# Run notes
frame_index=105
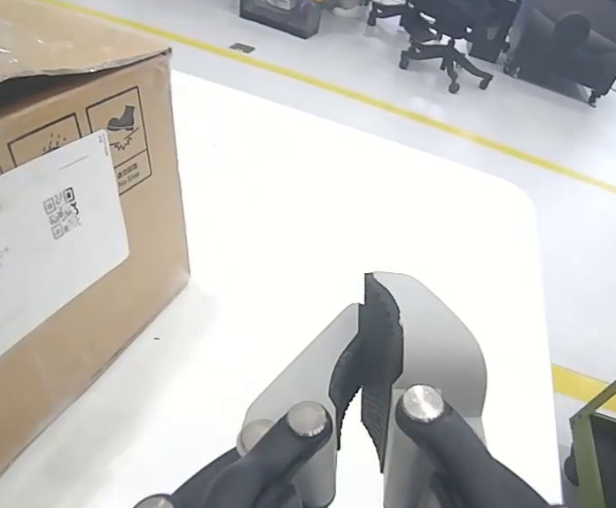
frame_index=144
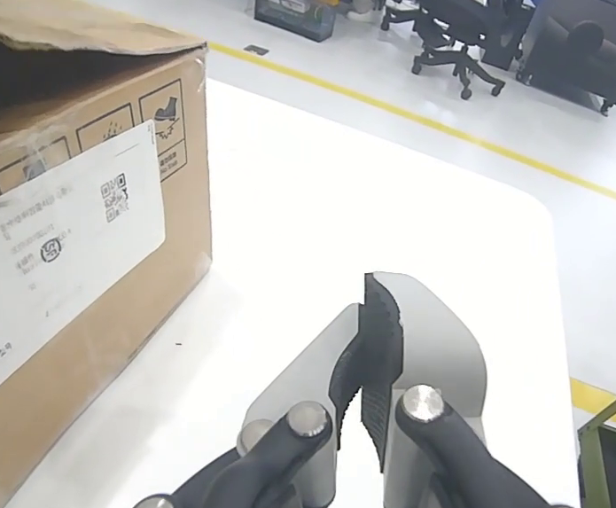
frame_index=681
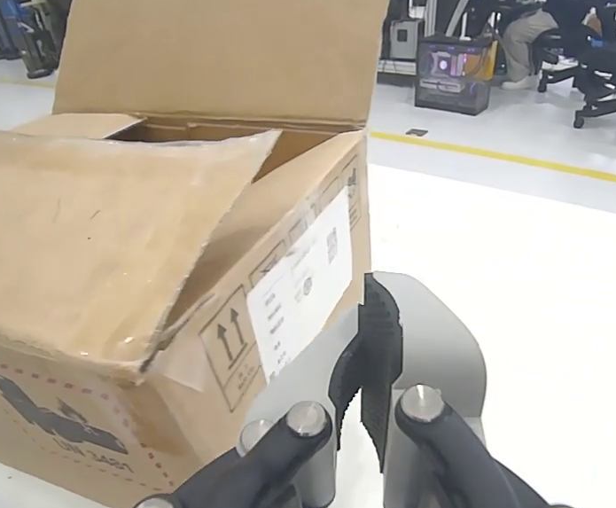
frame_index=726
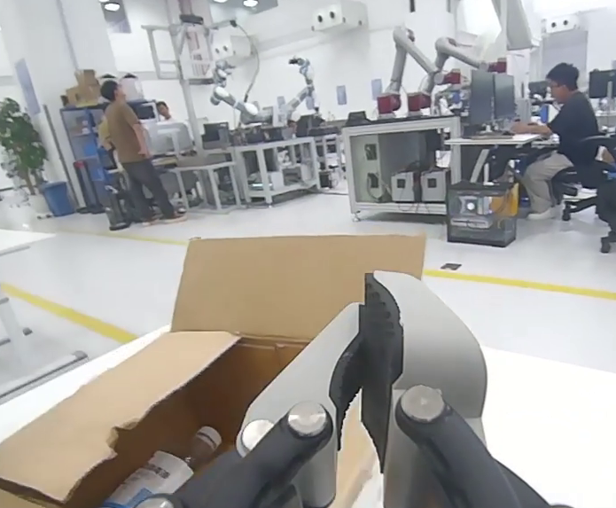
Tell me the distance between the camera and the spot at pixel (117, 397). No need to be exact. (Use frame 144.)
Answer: 0.26 m
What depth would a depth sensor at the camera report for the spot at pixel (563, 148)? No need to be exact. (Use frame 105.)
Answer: 2.30 m
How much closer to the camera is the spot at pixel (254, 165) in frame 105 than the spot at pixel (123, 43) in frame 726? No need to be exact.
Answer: 6.31 m
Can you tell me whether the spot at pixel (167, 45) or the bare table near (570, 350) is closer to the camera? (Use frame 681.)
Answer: the bare table near (570, 350)
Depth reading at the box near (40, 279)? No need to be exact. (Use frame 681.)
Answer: 0.18 m
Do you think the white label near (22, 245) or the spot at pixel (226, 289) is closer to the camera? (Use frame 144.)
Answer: the white label near (22, 245)
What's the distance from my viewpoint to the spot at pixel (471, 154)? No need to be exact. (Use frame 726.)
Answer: 3.38 m
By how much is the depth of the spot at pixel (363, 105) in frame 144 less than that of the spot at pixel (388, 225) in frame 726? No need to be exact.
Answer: 1.63 m
